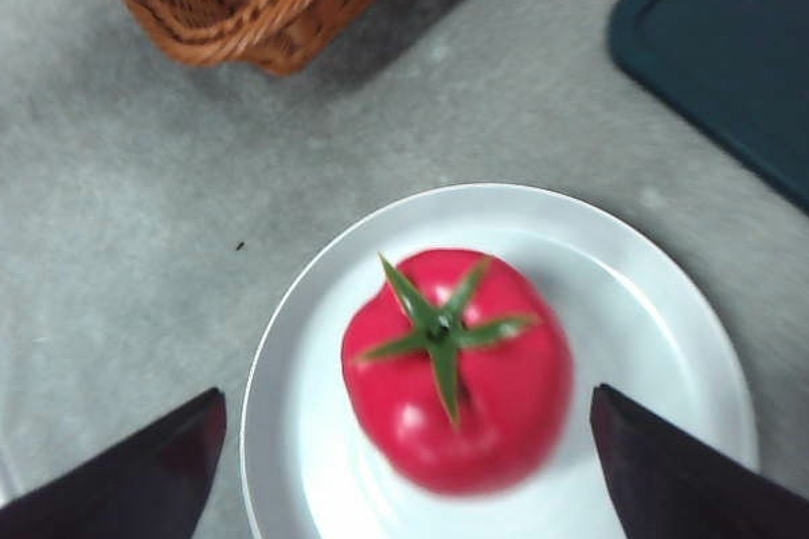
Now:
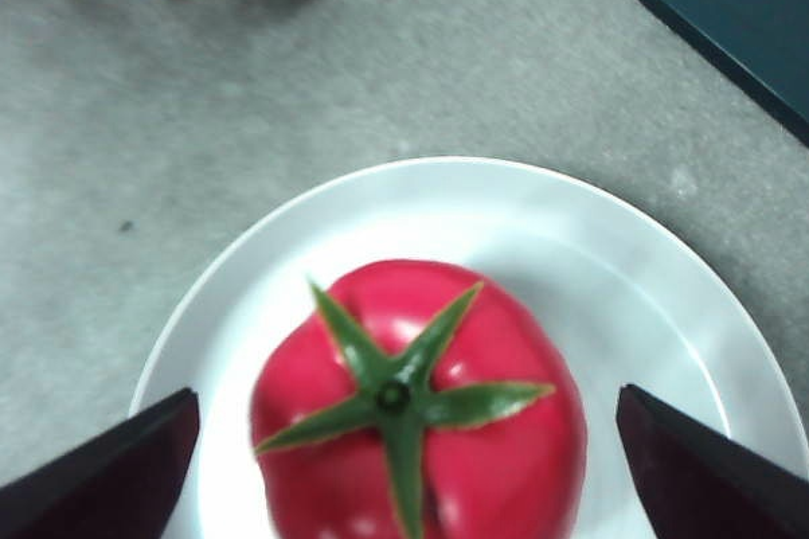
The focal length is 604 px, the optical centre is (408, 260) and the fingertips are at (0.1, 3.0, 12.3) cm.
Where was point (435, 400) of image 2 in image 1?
[465, 334]
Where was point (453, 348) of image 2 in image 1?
[476, 300]
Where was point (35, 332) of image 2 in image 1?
[173, 325]
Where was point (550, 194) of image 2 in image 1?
[550, 208]
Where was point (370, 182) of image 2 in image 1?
[418, 203]
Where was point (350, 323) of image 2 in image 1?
[409, 286]
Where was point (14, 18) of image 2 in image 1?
[152, 97]
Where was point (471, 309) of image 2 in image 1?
[486, 275]
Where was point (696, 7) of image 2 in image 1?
[659, 70]
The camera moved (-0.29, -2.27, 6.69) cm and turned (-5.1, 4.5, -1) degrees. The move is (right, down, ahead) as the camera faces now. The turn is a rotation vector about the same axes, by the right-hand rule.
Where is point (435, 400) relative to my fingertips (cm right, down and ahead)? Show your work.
In image 1: (465, 334)
Lens distortion: small
Corrected for the turn = (465, 334) rotated by (5.1, -4.5, 1) degrees = (416, 280)
Shift in y = 280 - 400 = -120 px
Pixels from centre = 280 - 260 = 20 px
Depth = (focal length * move down - pixels from centre * move ahead) / shift = (604 * (-2.27) - 20 * 6.69) / (-120) = (-1371.08 - 133.8) / (-120) = -1504.88 / (-120) = 12.5 cm
Right of the camera = (x - centre x) * depth / focal length = (435 - 408) * 12.5 / 604 = 0.6 cm
Down from the camera = (y - centre y) * depth / focal length = (400 - 260) * 12.5 / 604 = 2.9 cm
Offset = (right, down, depth) - fingertips = (0.6, 2.9, 12.5) - (0.1, 3.0, 12.3) = (0.5, -0.1, 0.2) cm
Between the fingers? yes
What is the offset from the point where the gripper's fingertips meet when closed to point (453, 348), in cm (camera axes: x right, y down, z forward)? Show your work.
In image 1: (476, 300)
Lens distortion: small
Corrected for the turn = (476, 300) rotated by (5.1, -4.5, 1) degrees = (428, 247)
Shift in y = 247 - 348 = -101 px
Pixels from centre = 247 - 260 = -13 px
Depth = (focal length * move down - pixels from centre * move ahead) / shift = (604 * (-2.27) - (-13) * 6.69) / (-101) = (-1371.08 - (-86.97)) / (-101) = -1284.11 / (-101) = 12.7 cm
Right of the camera = (x - centre x) * depth / focal length = (453 - 408) * 12.7 / 604 = 0.9 cm
Down from the camera = (y - centre y) * depth / focal length = (348 - 260) * 12.7 / 604 = 1.9 cm
Offset = (right, down, depth) - fingertips = (0.9, 1.9, 12.7) - (0.1, 3.0, 12.3) = (0.8, -1.1, 0.4) cm
Between the fingers? maybe
